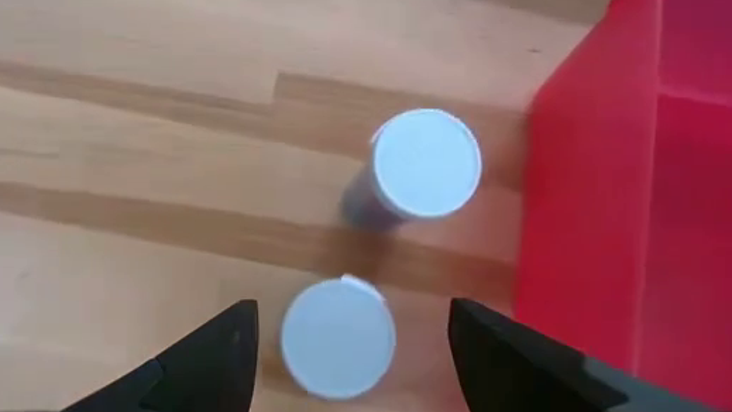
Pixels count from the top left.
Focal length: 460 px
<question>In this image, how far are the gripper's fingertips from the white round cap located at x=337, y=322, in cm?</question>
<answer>~0.8 cm</answer>
